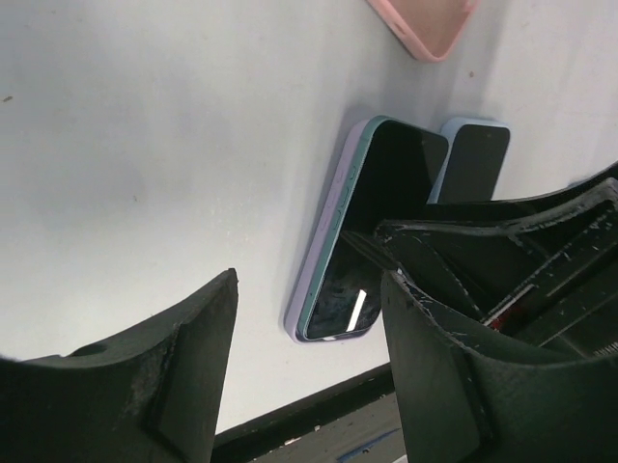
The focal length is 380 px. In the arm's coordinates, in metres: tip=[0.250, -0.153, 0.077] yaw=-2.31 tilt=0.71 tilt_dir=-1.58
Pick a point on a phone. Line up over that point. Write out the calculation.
Phone: pixel (391, 159)
Going straight down, the gripper lands at: (239, 223)
Offset right in the picture ≈ 0.085 m
Offset up in the picture ≈ 0.027 m
Picture right, in the arm's axes = (cos(yaw), sin(yaw)) = (cos(-2.31), sin(-2.31)) = (-0.674, -0.739)
Picture up, in the arm's axes = (-sin(yaw), cos(yaw)) = (0.739, -0.674)
Move = offset right · picture right + offset up · picture up = 0.085 · (-0.674, -0.739) + 0.027 · (0.739, -0.674) = (-0.037, -0.081) m
Goal = tip + move = (0.250, -0.153) + (-0.037, -0.081) = (0.213, -0.234) m
Distance to move = √((-0.037)² + (-0.081)²) = 0.089 m
Lined up before the move (within 0.02 m)? 0.089 ≥ 0.02, so no
